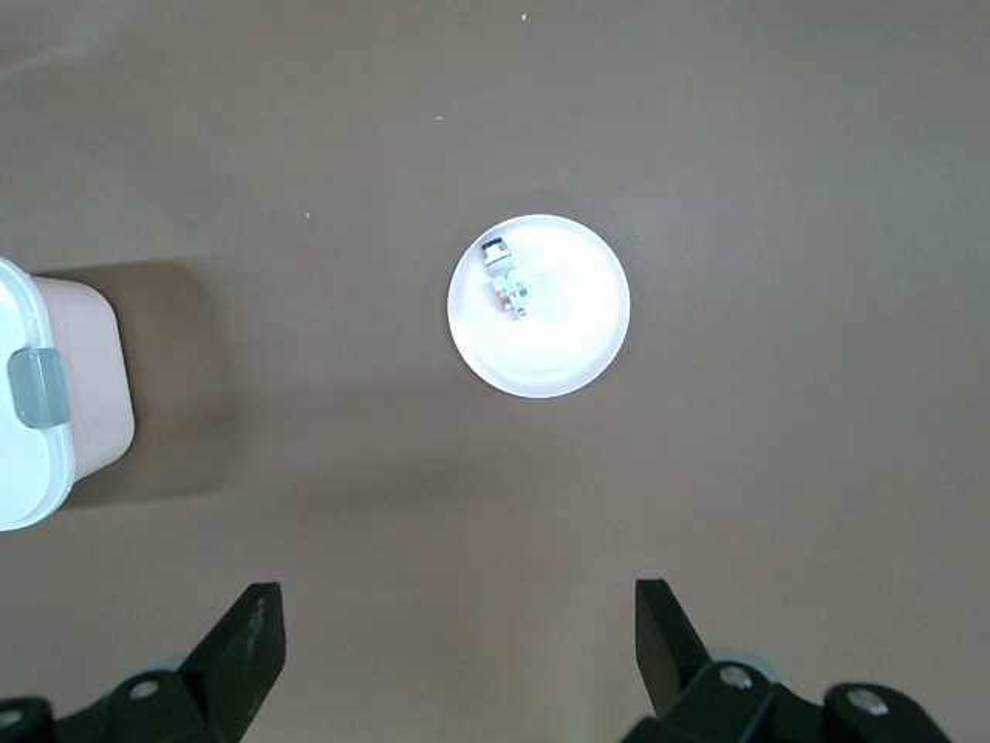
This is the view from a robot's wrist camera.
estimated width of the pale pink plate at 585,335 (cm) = 18.6
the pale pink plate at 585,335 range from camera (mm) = 623
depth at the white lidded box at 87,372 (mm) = 555
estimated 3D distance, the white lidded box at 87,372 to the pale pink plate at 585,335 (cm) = 48.1
